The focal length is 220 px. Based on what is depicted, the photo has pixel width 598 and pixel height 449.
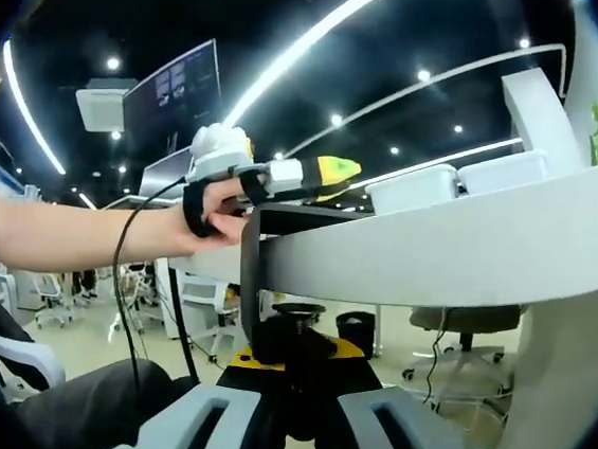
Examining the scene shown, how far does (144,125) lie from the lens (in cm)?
77.8

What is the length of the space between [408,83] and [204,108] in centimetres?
294.5

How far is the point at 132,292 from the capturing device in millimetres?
1670

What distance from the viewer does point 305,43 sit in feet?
5.216

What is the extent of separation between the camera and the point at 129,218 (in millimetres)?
196

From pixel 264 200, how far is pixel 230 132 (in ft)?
0.316

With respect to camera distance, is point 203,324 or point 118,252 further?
point 203,324

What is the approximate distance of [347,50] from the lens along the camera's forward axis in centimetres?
199.9

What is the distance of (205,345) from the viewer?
1565 mm

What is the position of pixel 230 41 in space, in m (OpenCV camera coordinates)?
(-0.794, -2.063, 1.804)

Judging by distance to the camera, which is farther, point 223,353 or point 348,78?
point 348,78

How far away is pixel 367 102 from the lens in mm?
2931

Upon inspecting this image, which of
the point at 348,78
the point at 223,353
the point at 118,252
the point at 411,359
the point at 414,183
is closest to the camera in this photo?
the point at 118,252

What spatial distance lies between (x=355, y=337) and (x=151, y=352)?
157.3 cm

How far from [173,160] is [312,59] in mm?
2347

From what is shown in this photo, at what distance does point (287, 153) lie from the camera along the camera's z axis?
4.361m

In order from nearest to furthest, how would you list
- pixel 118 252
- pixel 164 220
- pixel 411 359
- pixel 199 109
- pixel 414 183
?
pixel 118 252
pixel 164 220
pixel 199 109
pixel 414 183
pixel 411 359

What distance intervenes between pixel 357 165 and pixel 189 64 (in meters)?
0.890

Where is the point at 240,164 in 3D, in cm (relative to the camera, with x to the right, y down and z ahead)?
(-6.4, -6.5, 23.2)

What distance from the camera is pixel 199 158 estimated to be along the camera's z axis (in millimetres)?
240

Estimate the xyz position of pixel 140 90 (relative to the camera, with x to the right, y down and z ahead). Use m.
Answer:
(-0.767, -0.640, 0.721)

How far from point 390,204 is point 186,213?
2.973ft
